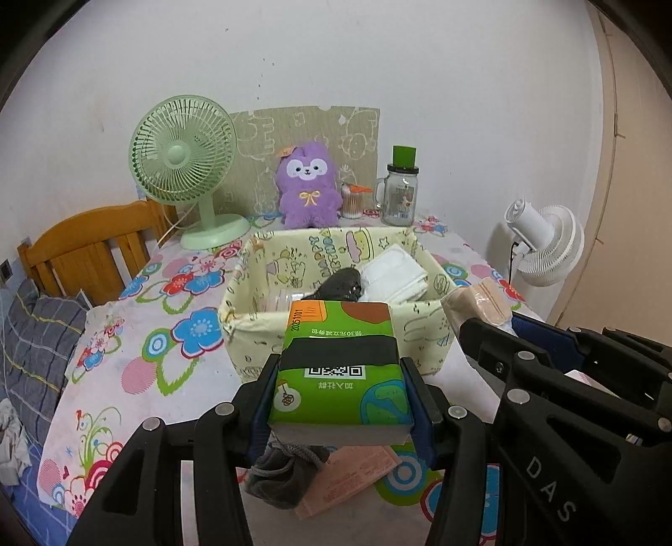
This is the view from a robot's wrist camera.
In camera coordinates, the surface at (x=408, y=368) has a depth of 10.2 centimetres.
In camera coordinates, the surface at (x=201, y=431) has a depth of 6.1 centimetres.
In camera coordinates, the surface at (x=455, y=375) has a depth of 24.3 centimetres.
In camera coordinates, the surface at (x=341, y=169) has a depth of 60.8 centimetres.
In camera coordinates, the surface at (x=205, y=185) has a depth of 40.4 centimetres.
